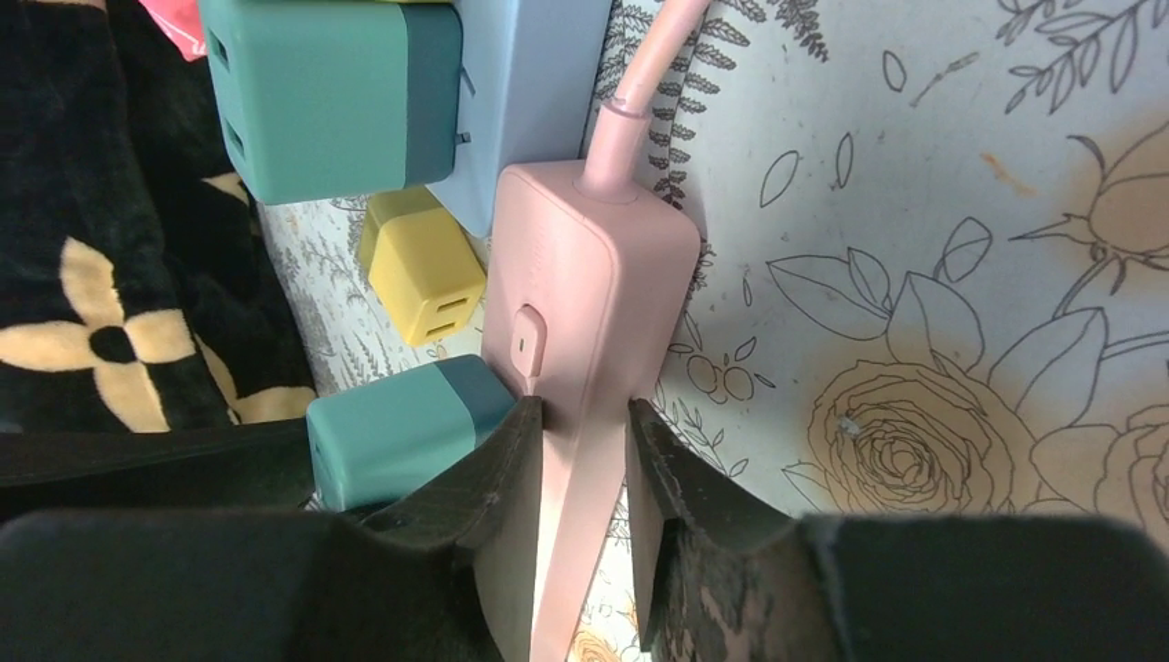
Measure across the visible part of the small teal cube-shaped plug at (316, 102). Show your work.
Physical size ≈ 4.9 cm
Edge pixels: (217, 102), (456, 102)
Size in pixels = 456 - 217 = 239 px
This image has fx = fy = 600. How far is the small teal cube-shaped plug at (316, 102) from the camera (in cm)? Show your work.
Distance = focal length * physical size / size in pixels = 600 * 4.9 / 239 = 12.3 cm
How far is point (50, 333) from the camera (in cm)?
39.4
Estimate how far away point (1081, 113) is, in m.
0.076
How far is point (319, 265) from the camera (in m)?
0.378
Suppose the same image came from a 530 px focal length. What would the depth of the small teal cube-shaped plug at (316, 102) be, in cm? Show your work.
Distance = focal length * physical size / size in pixels = 530 * 4.9 / 239 = 10.9 cm
